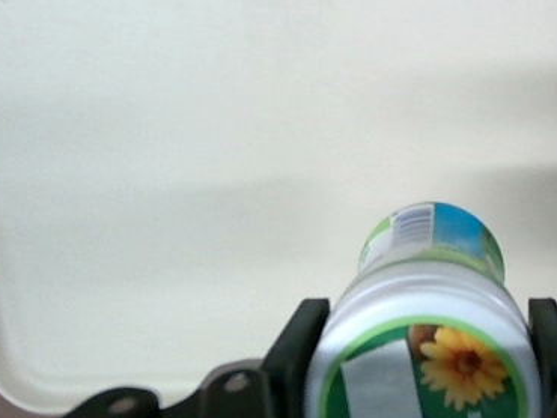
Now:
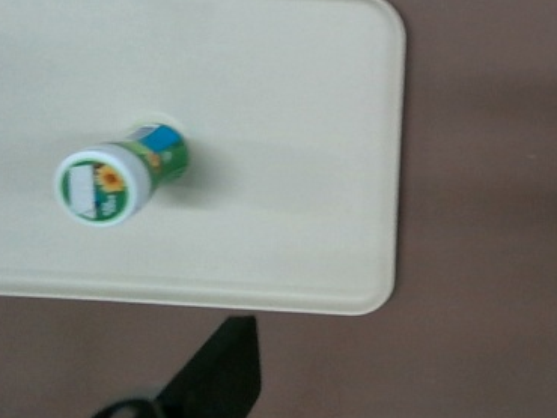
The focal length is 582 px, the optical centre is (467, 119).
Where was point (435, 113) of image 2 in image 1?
out of view
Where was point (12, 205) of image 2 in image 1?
[95, 288]
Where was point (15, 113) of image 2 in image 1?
[88, 168]
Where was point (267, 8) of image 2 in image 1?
out of view
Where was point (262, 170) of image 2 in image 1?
hidden
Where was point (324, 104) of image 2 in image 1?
[498, 111]
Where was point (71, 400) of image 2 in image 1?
out of view
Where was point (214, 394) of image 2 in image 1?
on the gripper
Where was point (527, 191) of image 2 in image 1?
out of view
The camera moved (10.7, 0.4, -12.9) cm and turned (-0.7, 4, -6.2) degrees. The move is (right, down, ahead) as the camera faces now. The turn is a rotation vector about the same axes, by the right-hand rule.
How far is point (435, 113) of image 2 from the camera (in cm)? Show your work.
Match in image 1: out of view, so can't triangulate
Depth by eye ≈ 45.9 cm
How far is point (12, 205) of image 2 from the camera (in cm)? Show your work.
Match in image 1: (95, 288)
Lens distortion: too large to triangulate
Depth by eye ≈ 47.0 cm
